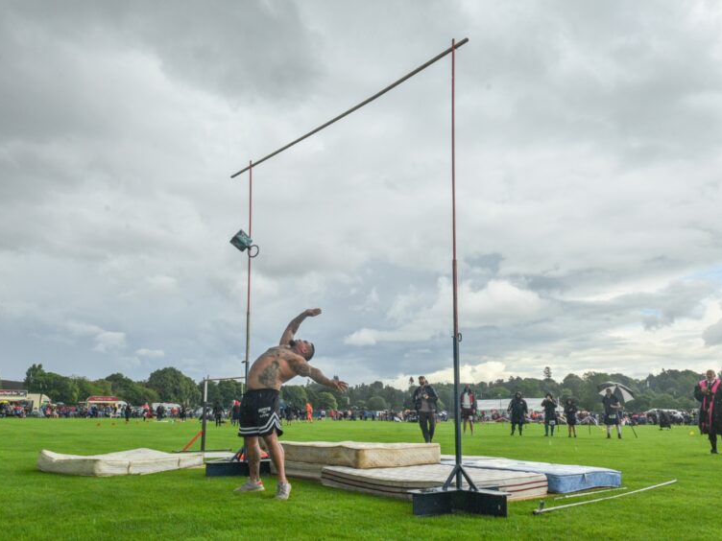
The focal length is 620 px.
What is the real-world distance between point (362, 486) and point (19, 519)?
383cm

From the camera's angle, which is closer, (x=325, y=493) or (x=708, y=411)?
(x=325, y=493)

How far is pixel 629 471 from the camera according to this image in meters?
11.1

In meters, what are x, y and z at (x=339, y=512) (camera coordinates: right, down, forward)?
(-0.22, 2.52, 6.42)

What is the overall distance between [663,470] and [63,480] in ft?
33.4

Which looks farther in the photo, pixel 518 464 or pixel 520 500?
pixel 518 464

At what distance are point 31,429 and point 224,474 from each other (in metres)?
25.2

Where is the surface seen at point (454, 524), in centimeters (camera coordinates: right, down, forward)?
(90, 244, 592)

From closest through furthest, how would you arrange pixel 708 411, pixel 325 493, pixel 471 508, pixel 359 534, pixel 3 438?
1. pixel 359 534
2. pixel 471 508
3. pixel 325 493
4. pixel 708 411
5. pixel 3 438

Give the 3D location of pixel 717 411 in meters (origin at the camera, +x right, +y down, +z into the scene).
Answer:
(9.02, 3.58, 15.49)

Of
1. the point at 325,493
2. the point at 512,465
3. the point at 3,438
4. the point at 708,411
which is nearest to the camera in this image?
the point at 325,493

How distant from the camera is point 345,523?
589 centimetres

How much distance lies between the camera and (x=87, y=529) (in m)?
5.60

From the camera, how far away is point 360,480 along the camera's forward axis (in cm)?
796

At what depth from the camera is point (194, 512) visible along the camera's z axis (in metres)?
6.38

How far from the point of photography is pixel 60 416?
76.0m

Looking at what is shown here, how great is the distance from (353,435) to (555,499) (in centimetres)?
2073

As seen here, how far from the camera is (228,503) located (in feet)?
23.0

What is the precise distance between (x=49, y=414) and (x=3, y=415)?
8182 mm

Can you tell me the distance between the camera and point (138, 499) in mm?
7271

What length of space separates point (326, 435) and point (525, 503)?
19.9 meters

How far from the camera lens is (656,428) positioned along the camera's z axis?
4432cm

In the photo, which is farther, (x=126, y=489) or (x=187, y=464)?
(x=187, y=464)
